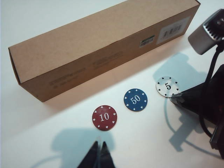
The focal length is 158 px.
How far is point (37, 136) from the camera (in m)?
0.236
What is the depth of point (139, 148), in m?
0.230
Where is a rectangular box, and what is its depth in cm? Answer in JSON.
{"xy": [105, 45], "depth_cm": 22.1}
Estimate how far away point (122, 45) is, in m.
0.239
